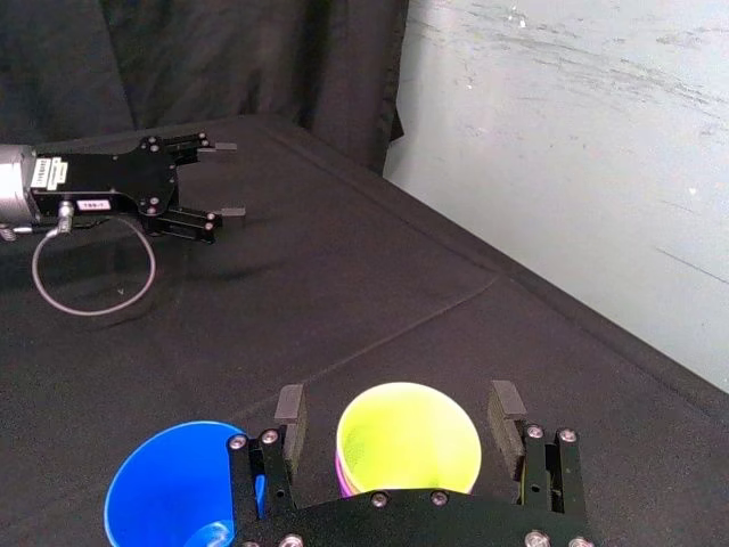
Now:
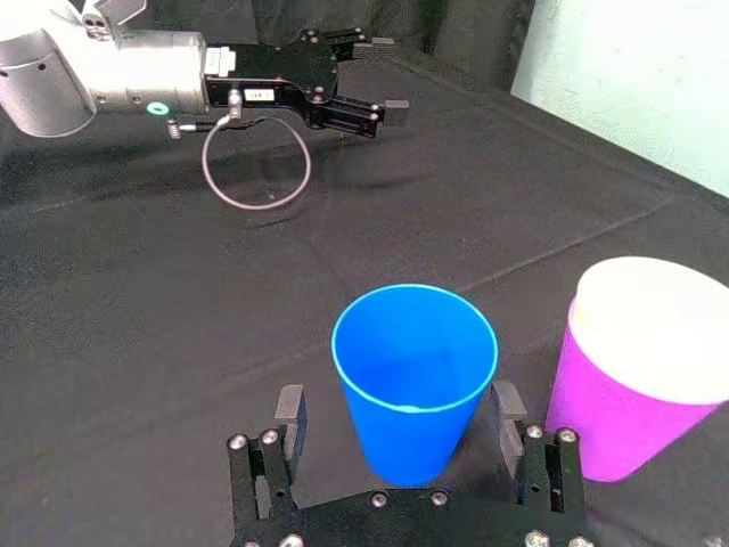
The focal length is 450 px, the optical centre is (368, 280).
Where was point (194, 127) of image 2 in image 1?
[30, 229]
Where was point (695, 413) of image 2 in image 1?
hidden
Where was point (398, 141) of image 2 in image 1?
[258, 225]
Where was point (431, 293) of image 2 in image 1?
[217, 429]
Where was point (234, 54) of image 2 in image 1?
[66, 164]
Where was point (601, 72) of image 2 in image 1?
[461, 144]
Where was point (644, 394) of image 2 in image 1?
hidden
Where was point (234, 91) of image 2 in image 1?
[65, 203]
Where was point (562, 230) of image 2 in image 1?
[397, 317]
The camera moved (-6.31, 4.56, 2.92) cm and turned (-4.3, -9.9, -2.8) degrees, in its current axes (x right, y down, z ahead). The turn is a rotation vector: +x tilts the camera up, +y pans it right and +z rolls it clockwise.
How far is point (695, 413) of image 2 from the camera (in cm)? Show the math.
In image 1: hidden, so can't triangulate
Estimated depth ≈ 15.4 cm
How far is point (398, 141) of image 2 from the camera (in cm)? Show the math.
In image 1: (258, 225)
Lens distortion: small
With the camera's turn undone = (258, 225) rotated by (4.3, 9.9, 2.8) degrees = (341, 189)
Disparity in x = 341 - 398 = -57 px
Pixels from centre = 341 - 368 = -27 px
Depth = (focal length × move right - pixels from centre × move ahead) / disparity = (450 × (-6.31) - (-27) × 2.92) / (-57) = (-2839.5 - (-78.84)) / (-57) = -2760.66 / (-57) = 48.4 cm
